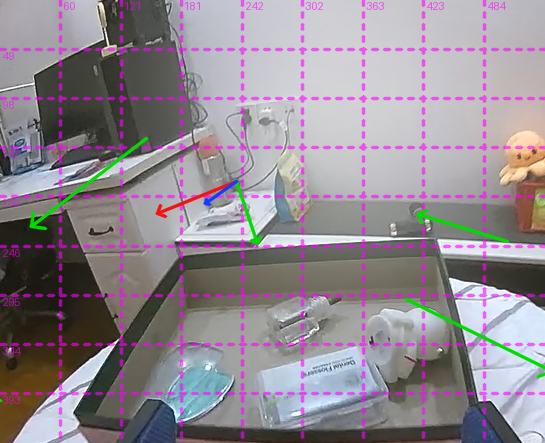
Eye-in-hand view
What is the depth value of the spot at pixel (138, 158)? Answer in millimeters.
1312
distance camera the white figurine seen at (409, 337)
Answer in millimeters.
289
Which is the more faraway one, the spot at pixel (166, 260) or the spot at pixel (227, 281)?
spot at pixel (166, 260)
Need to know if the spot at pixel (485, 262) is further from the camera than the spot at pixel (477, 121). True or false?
False
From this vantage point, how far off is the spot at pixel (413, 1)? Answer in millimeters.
1162
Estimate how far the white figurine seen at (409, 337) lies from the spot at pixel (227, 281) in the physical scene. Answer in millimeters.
226
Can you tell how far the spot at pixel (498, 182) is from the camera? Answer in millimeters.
1277
